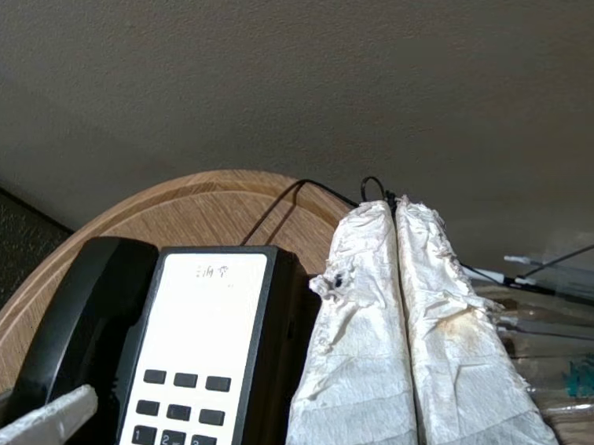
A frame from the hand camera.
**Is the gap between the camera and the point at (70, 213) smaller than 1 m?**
Yep

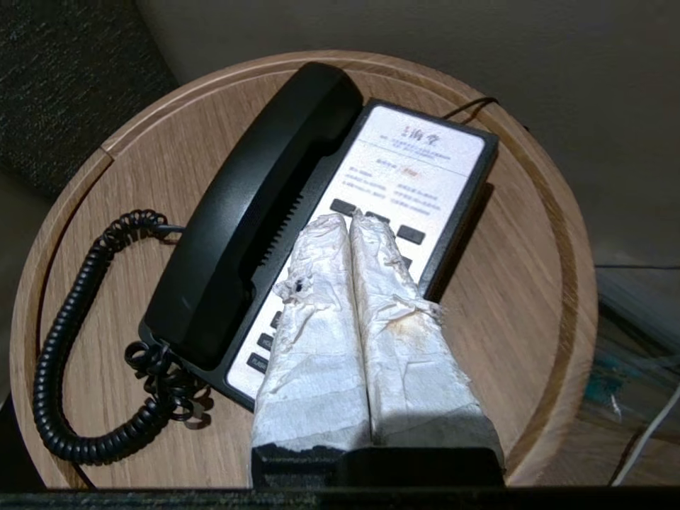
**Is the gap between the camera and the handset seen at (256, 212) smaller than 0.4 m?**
Yep

